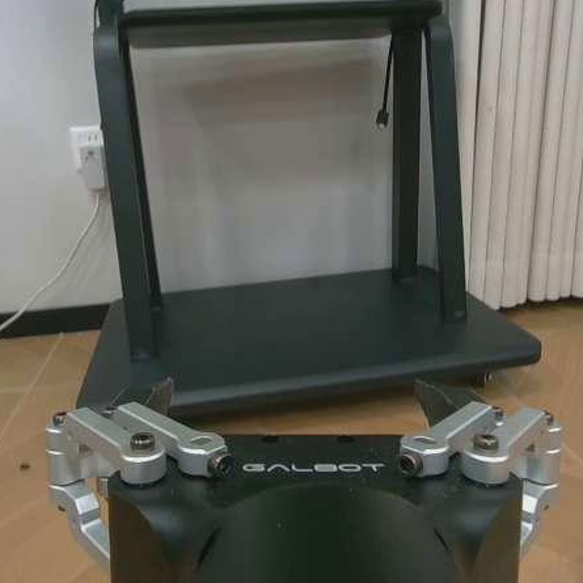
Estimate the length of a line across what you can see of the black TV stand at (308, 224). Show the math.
True size ≈ 55.0 cm
Edge pixels: (308, 4), (308, 397)
Apparent size = 397 - 4 = 393 px
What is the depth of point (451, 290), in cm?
86.3
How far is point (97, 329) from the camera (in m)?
1.124
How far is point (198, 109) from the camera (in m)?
1.019
